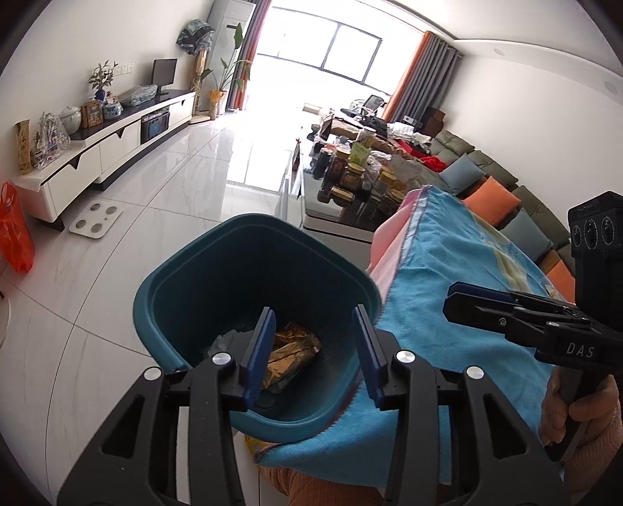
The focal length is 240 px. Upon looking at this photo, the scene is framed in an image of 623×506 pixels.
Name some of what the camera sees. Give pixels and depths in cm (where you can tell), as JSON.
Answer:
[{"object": "low table", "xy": [331, 218], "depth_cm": 89.6}, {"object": "teal bin", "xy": [164, 296], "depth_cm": 18.9}, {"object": "white TV cabinet", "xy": [97, 156]}, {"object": "blue towel", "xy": [448, 265], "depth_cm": 24.6}]

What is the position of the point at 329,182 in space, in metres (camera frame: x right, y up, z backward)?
(0.070, 0.339, -1.139)

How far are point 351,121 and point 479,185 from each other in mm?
1648

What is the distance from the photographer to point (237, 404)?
0.198 ft

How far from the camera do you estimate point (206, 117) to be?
7.890 ft

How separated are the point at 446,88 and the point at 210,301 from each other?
4228 millimetres

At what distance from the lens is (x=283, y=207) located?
1585mm

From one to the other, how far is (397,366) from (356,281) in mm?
204

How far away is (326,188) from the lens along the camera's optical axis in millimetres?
1101

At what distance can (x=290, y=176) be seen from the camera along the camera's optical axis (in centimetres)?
169.8

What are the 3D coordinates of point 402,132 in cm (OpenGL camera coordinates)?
(108.6, 148.2, -259.1)

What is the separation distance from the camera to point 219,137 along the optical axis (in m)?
2.16

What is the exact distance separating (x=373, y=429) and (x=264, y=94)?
16.212 feet

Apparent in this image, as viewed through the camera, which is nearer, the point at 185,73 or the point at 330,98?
the point at 185,73

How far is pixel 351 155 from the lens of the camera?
1.18m

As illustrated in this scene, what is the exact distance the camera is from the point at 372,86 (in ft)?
12.83

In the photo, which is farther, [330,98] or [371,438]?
[330,98]

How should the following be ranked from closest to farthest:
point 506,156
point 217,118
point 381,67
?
point 506,156 → point 217,118 → point 381,67
